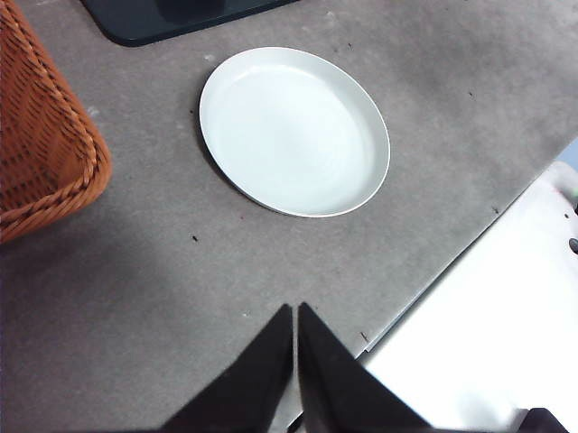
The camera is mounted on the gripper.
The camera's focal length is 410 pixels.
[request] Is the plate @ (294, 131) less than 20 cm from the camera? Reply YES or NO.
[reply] NO
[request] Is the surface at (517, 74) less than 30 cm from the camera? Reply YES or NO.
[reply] NO
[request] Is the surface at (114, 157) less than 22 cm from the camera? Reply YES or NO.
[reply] NO
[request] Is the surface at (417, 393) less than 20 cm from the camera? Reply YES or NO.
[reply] NO
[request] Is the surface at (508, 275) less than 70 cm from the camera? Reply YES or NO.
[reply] YES
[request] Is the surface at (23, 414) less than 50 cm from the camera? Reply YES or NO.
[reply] YES
